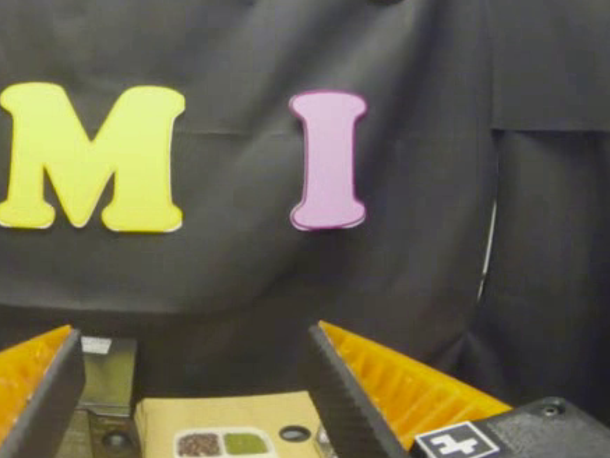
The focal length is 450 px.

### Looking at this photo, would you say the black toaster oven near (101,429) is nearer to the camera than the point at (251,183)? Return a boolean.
true

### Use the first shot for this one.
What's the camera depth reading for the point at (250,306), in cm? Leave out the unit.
87.5

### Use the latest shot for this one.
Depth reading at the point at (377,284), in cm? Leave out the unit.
96.5

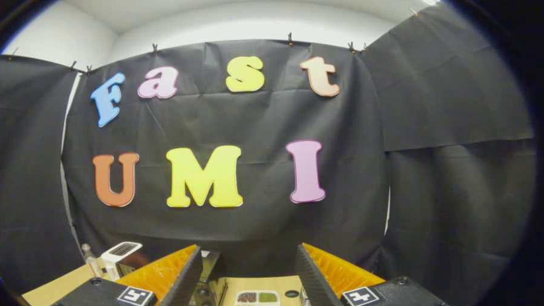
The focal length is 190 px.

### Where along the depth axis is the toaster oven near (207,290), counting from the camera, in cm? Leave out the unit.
36.7

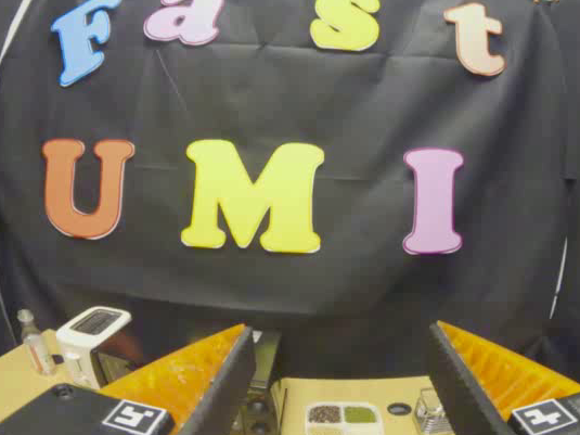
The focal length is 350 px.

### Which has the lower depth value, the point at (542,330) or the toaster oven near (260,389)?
toaster oven near (260,389)

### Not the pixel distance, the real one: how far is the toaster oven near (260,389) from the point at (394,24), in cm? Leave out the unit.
103.1

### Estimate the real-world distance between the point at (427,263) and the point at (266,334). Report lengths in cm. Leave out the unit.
44.8

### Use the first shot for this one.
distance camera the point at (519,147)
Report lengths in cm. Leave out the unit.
93.4

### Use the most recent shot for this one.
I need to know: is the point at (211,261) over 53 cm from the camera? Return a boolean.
true

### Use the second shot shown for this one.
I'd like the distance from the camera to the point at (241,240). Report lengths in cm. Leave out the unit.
75.0

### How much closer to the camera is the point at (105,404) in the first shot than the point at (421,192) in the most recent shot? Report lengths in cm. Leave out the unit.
34.7

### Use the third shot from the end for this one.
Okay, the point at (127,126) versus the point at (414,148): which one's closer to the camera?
point at (127,126)

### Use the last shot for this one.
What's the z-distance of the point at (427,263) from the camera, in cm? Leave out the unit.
83.4

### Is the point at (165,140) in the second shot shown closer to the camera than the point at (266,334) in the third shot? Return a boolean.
false

